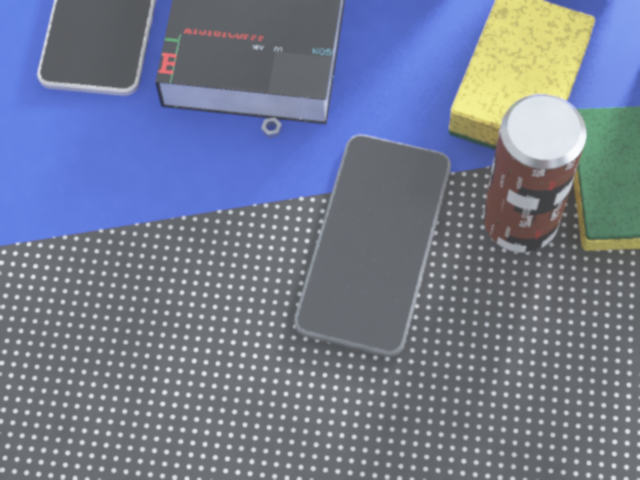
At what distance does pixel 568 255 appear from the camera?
0.981 m

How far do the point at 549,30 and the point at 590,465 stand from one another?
315 mm

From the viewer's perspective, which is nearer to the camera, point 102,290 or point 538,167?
point 538,167

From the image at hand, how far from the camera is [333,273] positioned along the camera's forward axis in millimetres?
969

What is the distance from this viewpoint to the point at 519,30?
1.017 meters

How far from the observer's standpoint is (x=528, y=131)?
0.870 m

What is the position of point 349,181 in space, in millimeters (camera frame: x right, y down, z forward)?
(21, -42, 999)

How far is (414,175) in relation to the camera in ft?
3.280

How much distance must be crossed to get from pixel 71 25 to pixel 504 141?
0.369 metres

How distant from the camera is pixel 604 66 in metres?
1.044

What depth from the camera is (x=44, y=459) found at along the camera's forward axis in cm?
92.7

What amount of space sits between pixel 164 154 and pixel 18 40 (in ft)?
0.498

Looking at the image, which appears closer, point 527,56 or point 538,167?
point 538,167

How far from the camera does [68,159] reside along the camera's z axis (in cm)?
102.0

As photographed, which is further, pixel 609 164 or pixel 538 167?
pixel 609 164

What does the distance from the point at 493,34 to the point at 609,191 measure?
144 mm

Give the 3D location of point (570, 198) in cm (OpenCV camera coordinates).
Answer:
(17.8, -2.9, 99.9)
